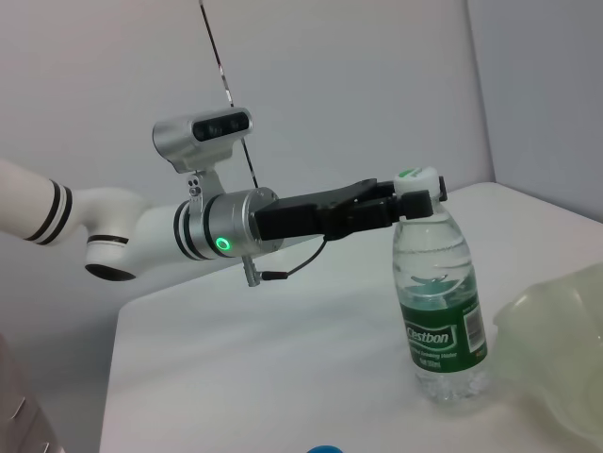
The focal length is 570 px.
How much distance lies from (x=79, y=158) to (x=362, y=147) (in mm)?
396

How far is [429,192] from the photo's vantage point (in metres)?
0.40

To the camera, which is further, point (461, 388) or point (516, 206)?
point (516, 206)

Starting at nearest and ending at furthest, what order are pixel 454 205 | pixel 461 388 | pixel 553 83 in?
pixel 461 388 < pixel 553 83 < pixel 454 205

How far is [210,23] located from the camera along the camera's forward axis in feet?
2.48

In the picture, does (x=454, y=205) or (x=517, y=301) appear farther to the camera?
(x=454, y=205)

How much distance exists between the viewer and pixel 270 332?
609 millimetres

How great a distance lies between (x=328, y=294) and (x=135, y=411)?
0.24m

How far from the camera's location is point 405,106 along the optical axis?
85.0cm

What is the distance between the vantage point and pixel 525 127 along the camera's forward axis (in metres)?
0.78

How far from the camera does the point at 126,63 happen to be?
0.74 m

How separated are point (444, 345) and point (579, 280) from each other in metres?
0.15

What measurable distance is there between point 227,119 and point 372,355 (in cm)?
25.0

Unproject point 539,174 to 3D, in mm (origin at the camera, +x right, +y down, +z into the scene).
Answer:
(316, -74, 787)

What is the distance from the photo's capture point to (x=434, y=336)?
1.397 feet

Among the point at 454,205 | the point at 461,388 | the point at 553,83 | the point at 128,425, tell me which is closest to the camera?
the point at 461,388

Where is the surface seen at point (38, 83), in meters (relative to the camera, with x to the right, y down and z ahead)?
(-0.338, -0.181, 0.721)

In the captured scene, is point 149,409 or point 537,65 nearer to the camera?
point 149,409

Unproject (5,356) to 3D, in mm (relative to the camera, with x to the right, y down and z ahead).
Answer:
(-787, 333, 1496)

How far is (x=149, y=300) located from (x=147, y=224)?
263 mm

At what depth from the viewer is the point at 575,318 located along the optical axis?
18.69 inches

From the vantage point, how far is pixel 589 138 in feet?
2.21

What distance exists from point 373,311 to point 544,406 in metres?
0.21
